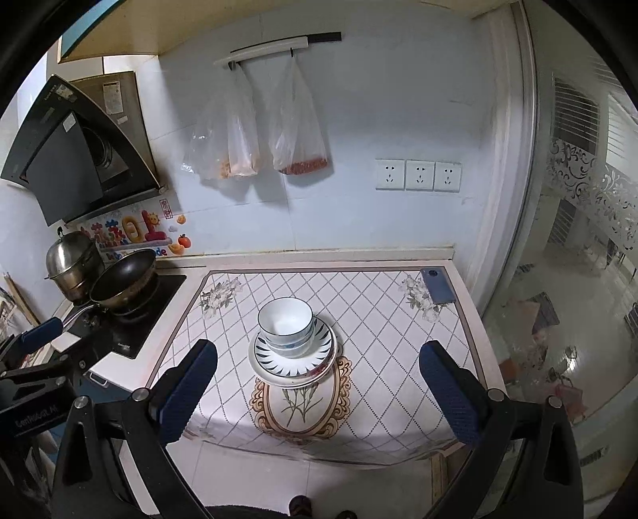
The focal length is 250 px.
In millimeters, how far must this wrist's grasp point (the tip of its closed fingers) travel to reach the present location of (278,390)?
419

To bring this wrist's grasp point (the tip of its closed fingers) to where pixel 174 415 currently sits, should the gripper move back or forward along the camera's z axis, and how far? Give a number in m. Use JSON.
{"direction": "back", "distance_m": 0.060}

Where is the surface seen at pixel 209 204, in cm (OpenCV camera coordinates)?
(-35.5, -21.9, 73.5)

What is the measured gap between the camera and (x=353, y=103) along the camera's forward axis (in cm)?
50.8

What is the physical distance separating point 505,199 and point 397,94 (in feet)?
1.250

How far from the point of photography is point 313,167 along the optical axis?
24.00 inches

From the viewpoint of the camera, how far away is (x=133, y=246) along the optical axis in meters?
0.881

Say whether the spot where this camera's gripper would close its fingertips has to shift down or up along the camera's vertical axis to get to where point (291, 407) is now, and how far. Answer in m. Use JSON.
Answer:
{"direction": "down", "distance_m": 0.239}

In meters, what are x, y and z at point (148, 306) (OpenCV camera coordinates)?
(-0.586, 0.121, 0.703)

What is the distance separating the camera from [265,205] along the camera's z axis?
28.59 inches

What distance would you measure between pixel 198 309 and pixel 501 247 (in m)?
0.920

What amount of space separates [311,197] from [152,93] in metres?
0.627

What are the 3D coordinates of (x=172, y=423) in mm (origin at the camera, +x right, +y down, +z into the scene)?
(-53, 56, 66)

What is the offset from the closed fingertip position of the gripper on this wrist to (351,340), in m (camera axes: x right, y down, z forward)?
(0.081, 0.127, 0.438)

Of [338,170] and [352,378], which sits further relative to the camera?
[338,170]

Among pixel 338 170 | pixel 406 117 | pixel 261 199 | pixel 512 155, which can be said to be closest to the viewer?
pixel 512 155

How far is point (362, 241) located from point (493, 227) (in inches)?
16.22

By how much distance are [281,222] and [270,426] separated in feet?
1.887

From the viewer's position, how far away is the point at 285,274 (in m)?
0.797

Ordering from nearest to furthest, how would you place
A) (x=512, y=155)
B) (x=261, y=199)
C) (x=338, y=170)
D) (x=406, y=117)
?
(x=512, y=155), (x=406, y=117), (x=338, y=170), (x=261, y=199)

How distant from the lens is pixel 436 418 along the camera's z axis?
37.8 centimetres

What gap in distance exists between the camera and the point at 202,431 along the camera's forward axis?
0.509 meters

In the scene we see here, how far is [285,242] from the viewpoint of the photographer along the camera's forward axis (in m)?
0.807

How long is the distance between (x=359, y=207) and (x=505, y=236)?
43.9cm

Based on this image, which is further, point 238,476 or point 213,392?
point 238,476

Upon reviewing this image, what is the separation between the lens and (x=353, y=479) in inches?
31.52

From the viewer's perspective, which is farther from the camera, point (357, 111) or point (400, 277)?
point (400, 277)
